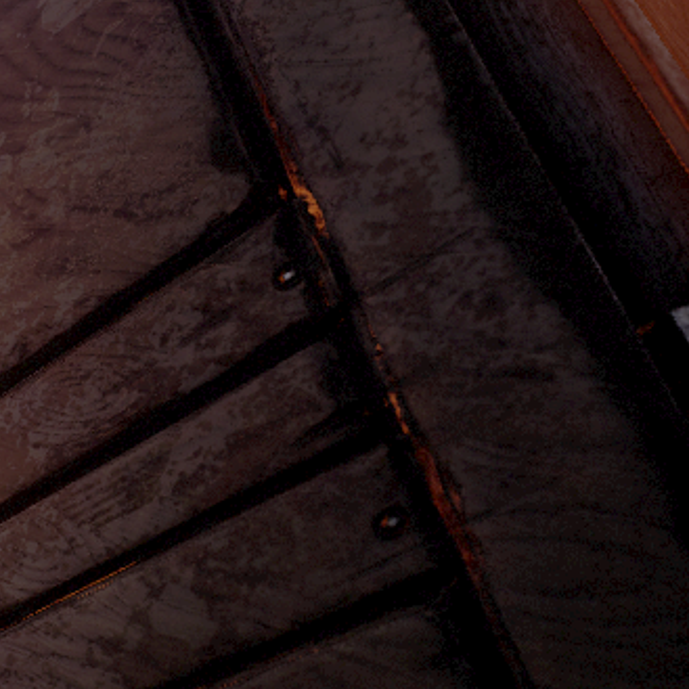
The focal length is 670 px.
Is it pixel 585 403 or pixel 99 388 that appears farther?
pixel 99 388

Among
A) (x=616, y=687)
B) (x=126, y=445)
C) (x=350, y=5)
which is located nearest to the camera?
(x=616, y=687)

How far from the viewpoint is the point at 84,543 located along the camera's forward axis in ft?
3.07

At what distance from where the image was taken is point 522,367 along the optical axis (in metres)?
0.67

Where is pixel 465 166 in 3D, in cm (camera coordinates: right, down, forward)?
(13, -19, 70)

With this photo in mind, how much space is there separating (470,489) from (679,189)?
16.0 inches

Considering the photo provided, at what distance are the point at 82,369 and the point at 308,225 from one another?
39cm

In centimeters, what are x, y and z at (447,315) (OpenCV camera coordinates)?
(11, -3, 71)

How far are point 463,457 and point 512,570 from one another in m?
0.12

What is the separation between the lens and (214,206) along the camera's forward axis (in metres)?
0.85

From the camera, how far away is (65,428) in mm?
957

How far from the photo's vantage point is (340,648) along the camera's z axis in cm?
76

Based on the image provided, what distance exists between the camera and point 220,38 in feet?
2.86

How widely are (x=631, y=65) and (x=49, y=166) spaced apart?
0.81m

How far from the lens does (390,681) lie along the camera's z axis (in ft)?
2.40

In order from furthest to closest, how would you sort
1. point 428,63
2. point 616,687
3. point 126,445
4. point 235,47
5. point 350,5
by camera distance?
point 126,445, point 235,47, point 350,5, point 428,63, point 616,687

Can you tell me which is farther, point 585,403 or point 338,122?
point 338,122

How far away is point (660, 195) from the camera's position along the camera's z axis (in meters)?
0.73

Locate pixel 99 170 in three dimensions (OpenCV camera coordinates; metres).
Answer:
(-0.34, -0.25, 0.94)

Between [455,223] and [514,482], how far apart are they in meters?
0.27

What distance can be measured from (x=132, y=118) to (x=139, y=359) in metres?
0.33

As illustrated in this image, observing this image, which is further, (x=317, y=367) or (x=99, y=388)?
(x=99, y=388)

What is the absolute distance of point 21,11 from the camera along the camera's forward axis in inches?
40.5
